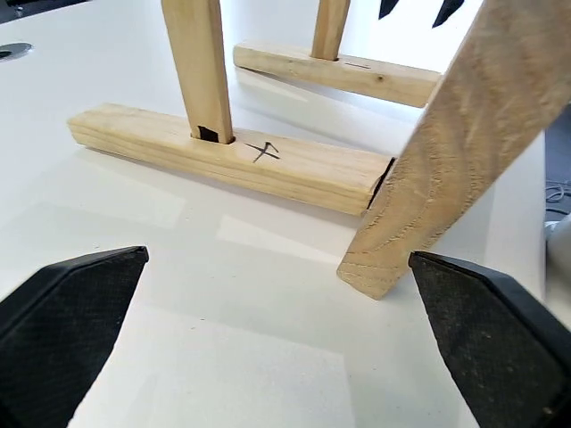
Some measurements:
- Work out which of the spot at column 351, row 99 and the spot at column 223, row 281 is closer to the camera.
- the spot at column 223, row 281
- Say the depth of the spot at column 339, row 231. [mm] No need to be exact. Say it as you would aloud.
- one hundred sixty-five millimetres
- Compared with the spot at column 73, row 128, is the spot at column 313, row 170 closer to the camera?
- yep
